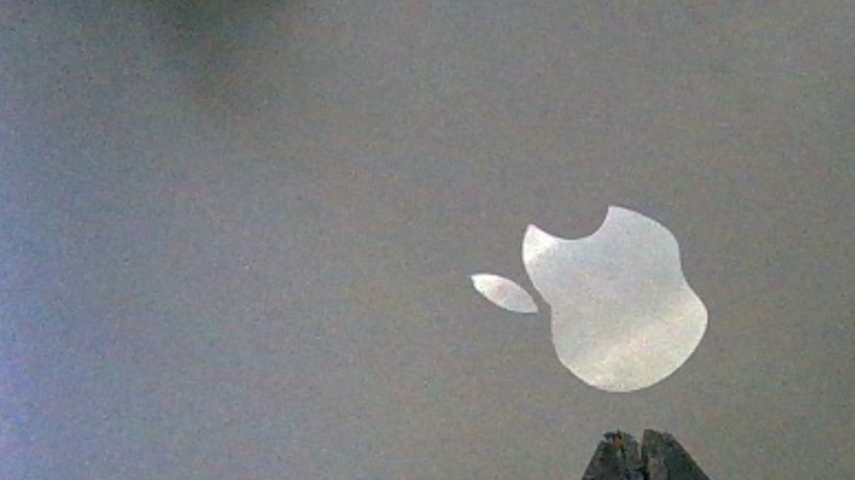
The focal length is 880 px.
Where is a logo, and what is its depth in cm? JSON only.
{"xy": [626, 313], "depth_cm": 16.8}
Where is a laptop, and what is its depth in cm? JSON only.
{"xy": [265, 236], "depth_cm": 14.4}
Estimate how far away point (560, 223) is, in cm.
17.3
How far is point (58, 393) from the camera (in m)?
0.118
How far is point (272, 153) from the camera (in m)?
0.153
